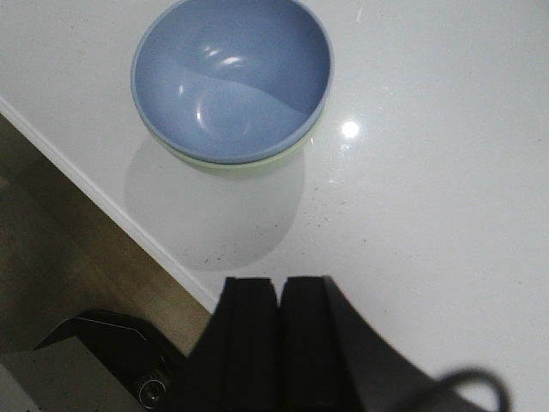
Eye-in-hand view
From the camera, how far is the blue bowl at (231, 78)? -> 339 mm
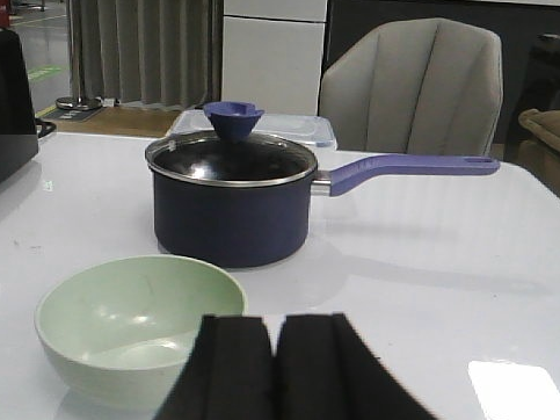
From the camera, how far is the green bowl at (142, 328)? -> 448 mm
